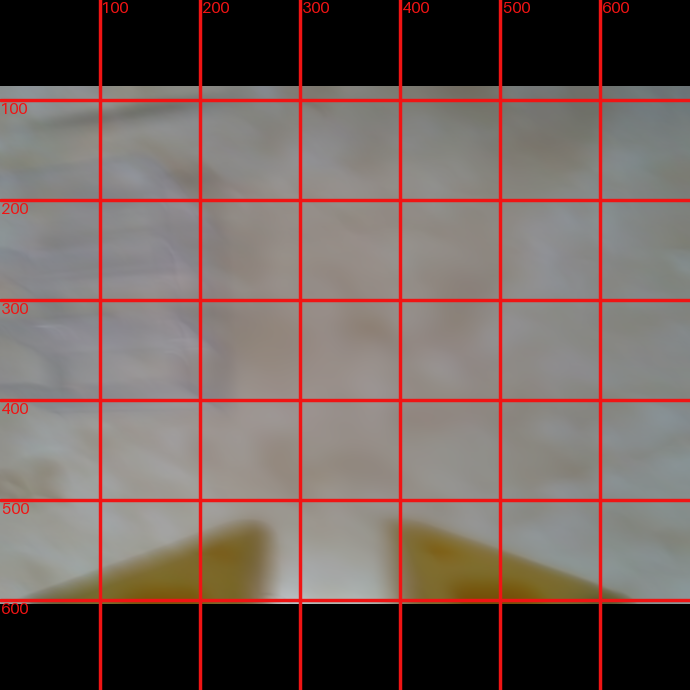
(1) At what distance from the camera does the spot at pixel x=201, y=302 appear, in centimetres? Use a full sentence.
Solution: Seen from the camera, the spot at pixel x=201, y=302 lies at a depth of 29.2 cm.
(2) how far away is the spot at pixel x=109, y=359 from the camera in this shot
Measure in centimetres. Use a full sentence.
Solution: Along the camera's viewing axis, the spot at pixel x=109, y=359 is 30.1 cm out.
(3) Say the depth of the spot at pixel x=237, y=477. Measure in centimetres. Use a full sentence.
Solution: Relative to the camera, the spot at pixel x=237, y=477 sits at a depth of 28.9 cm.
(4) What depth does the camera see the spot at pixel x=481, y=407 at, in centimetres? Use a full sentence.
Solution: From where the picture was taken, the spot at pixel x=481, y=407 is about 26.8 cm away.
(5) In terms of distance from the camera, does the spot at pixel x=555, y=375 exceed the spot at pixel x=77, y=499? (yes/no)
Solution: no
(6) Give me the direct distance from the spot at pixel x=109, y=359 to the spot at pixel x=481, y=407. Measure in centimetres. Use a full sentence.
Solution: The distance from the spot at pixel x=109, y=359 to the spot at pixel x=481, y=407 is 20.4 cm.
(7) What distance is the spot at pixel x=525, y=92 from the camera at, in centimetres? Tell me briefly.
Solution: The depth of the spot at pixel x=525, y=92 is 26.3 cm.
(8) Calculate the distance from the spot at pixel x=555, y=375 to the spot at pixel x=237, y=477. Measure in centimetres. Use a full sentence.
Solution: Measured in 3D, the distance from the spot at pixel x=555, y=375 to the spot at pixel x=237, y=477 is 17.0 cm.
